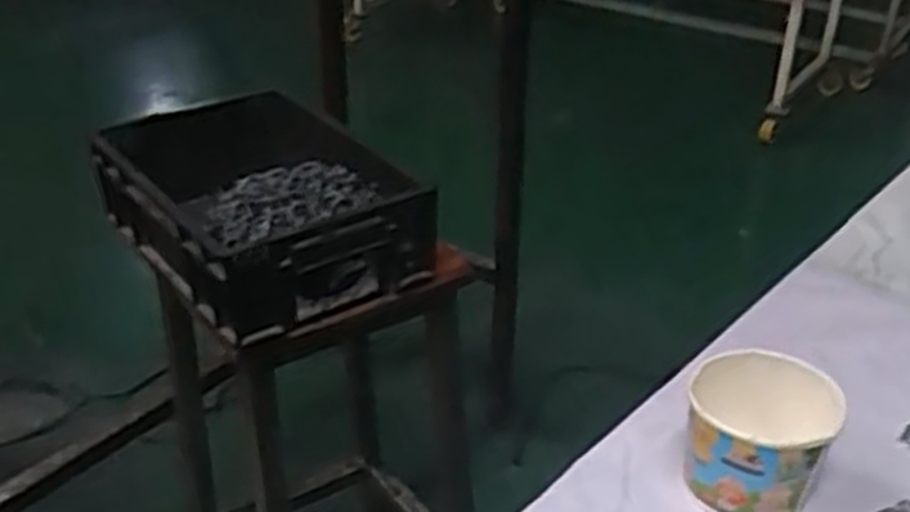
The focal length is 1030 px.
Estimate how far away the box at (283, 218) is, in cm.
113.4
